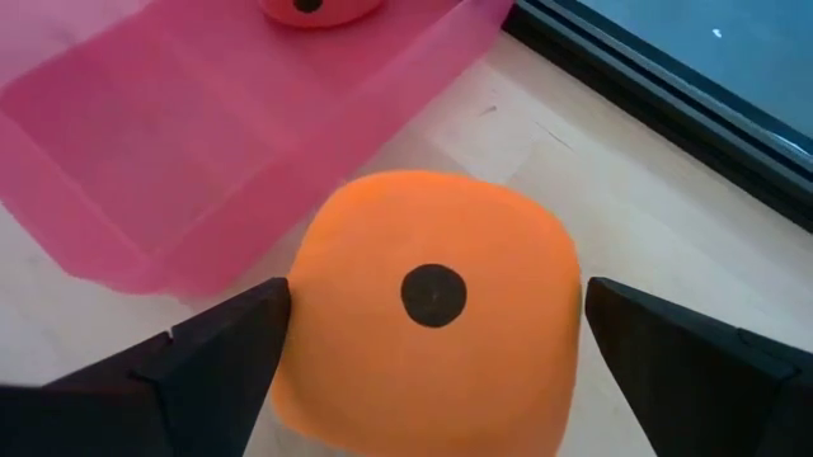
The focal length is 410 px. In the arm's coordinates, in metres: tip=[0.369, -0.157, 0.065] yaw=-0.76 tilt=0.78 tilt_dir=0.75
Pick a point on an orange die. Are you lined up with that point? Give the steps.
Orange die: pixel (432, 305)
Going straight down, the gripper lands at: (442, 300)
Error right in the image ≈ -0.002 m
Error up in the image ≈ -0.002 m
Image right, in the arm's axes = (cos(yaw), sin(yaw)) = (cos(-0.76), sin(-0.76)) = (0.725, -0.689)
Image up, in the arm's axes = (-sin(yaw), cos(yaw)) = (0.689, 0.725)
Move = error right · image right + error up · image up = -0.002 · (0.725, -0.689) + (-0.002) · (0.689, 0.725) = (-0.003, 0.000) m
Goal = tip + move = (0.369, -0.157) + (-0.003, 0.000) = (0.366, -0.157) m
Distance to move = √((-0.003)² + 0.000²) = 0.003 m
Lined up (within 0.02 m)? 0.003 < 0.02, so yes
